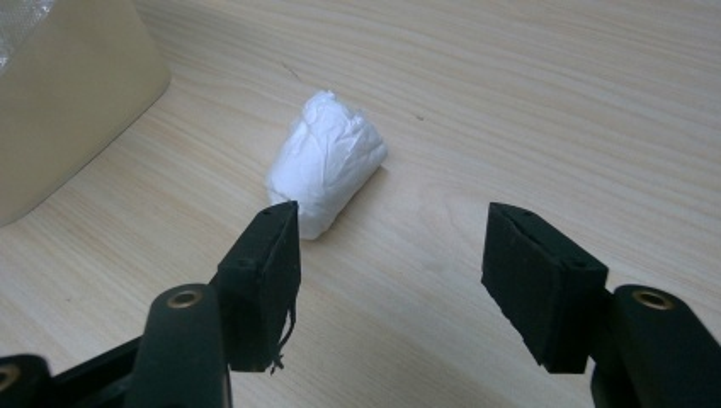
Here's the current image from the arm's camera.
Prompt: Estimate how far from the lens the spot at pixel column 126, row 63 is. Answer in cm. No need to be exact. Tell me briefly.
Response: The depth is 20 centimetres.

Prompt: How much farther away does the spot at pixel column 322, row 181 sit than the spot at pixel column 562, row 330 in cm? No need to be exact. Tell me briefly.
Response: The gap is 9 centimetres.

Prompt: Looking at this photo, what's the depth of the crumpled white plastic wad at column 329, row 162 in cm? No need to be exact. Tell me briefly.
Response: It's 16 centimetres away.

Prompt: Is the spot at pixel column 208, row 186 at less than 40 centimetres from the camera?
Response: yes

